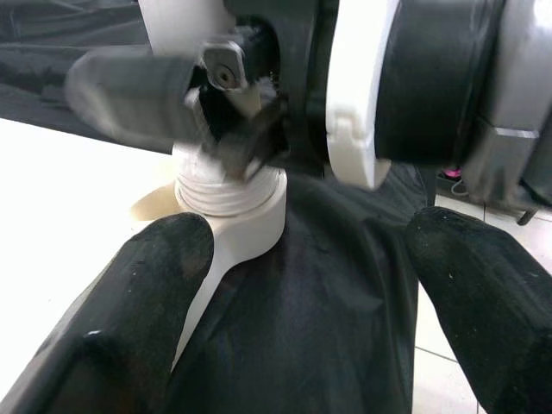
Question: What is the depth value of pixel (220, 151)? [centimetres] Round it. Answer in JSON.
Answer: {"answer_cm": 8}

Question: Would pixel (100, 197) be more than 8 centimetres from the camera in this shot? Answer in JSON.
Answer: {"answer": true}

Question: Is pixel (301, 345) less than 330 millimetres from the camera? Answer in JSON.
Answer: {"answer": true}

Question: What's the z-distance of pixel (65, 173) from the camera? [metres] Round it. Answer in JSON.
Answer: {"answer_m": 0.18}

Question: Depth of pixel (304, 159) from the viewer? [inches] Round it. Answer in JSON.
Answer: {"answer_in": 3}

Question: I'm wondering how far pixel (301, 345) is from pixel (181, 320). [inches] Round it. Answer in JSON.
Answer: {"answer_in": 3}

